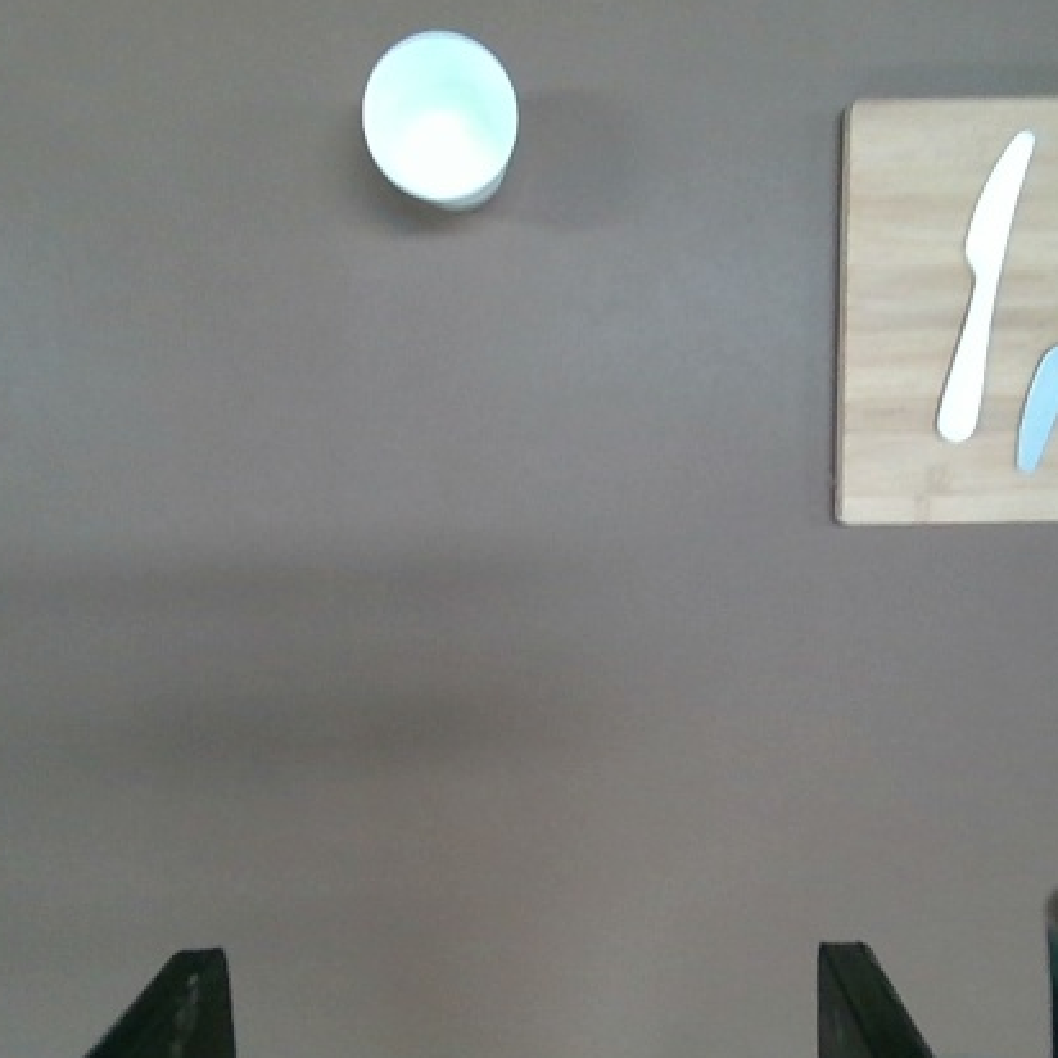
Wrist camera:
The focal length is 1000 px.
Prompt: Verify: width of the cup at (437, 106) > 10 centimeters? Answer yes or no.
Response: no

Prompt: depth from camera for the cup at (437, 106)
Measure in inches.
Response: 19.7 inches

